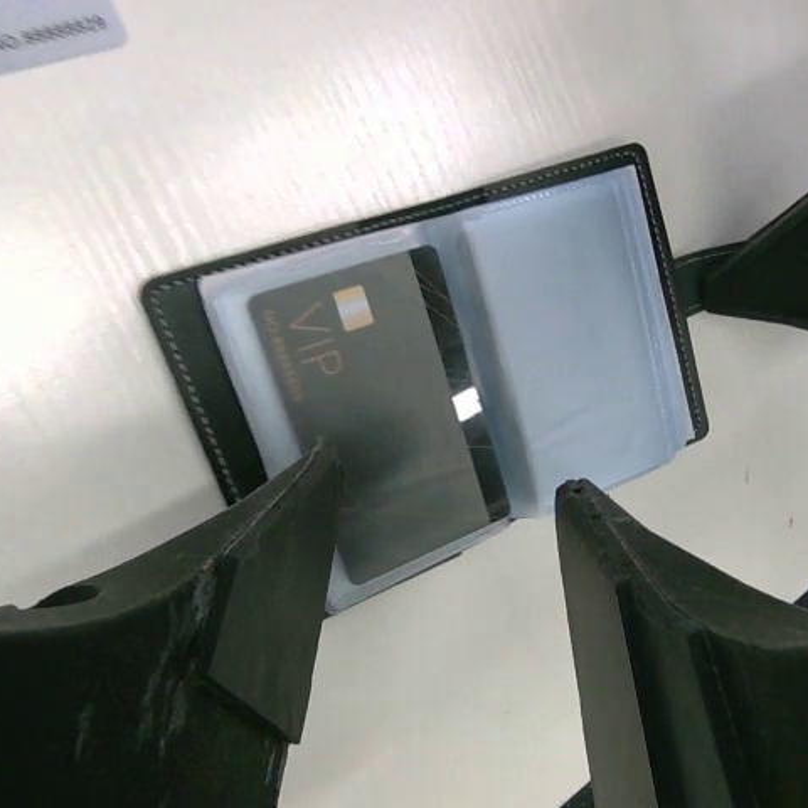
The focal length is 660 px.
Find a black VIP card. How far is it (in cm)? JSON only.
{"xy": [362, 340], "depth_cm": 18.1}
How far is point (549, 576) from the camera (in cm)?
22.8
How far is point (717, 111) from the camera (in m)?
0.241
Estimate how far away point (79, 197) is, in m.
0.157
